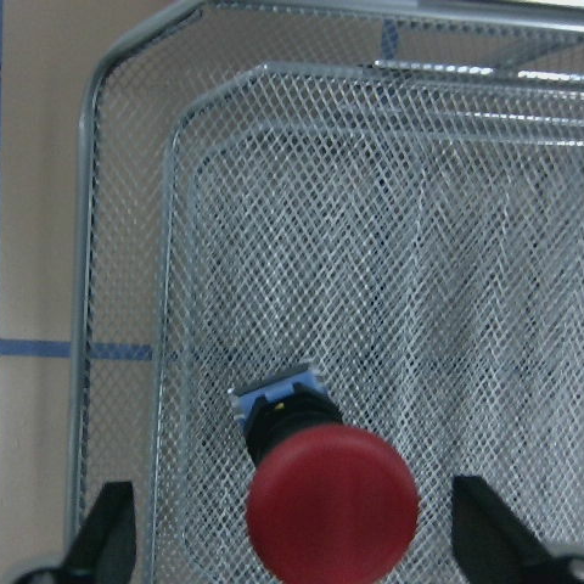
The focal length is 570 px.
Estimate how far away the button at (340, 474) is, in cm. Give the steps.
Actual size: about 3.5 cm
Edges: (250, 484), (408, 467)
Apparent size = sqrt((408 - 250)^2 + (484 - 467)^2) = 159 px
Distance = focal length * actual size / apparent size = 570 * 3.5 / 159 = 12.5 cm
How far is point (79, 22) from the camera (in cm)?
33.1
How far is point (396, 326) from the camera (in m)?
0.32
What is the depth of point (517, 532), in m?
0.12
